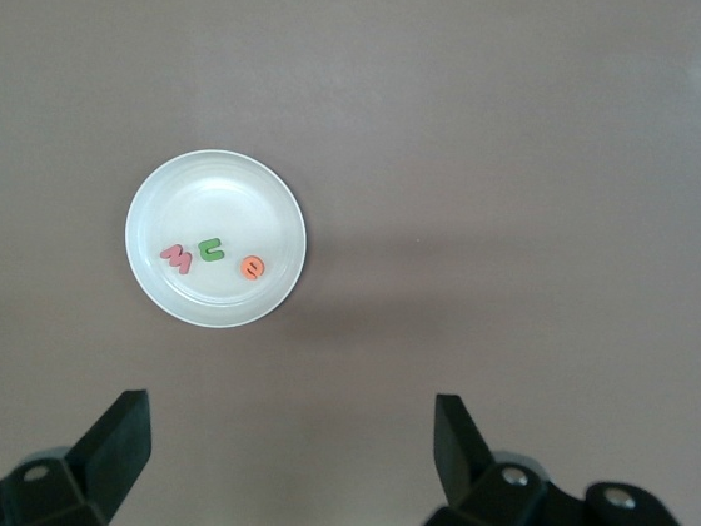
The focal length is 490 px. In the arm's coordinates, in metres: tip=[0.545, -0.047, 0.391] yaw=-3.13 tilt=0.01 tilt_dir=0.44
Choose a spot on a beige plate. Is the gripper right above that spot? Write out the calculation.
Beige plate: at (220, 183)
Where the gripper would land: (320, 237)
Offset right in the image ≈ -0.111 m
Offset up in the image ≈ 0.063 m
Image right, in the arm's axes = (cos(yaw), sin(yaw)) = (cos(-3.13), sin(-3.13)) = (-1.000, -0.012)
Image up, in the arm's axes = (-sin(yaw), cos(yaw)) = (0.012, -1.000)
Move = offset right × image right + offset up × image up = -0.111 × (-1.000, -0.012) + 0.063 × (0.012, -1.000) = (0.112, -0.062) m
Target = tip + move = (0.545, -0.047) + (0.112, -0.062) = (0.657, -0.109) m
Length of the move = √(0.112² + (-0.062)²) = 0.128 m
Lined up (within 0.02 m)? 0.128 ≥ 0.02, so no
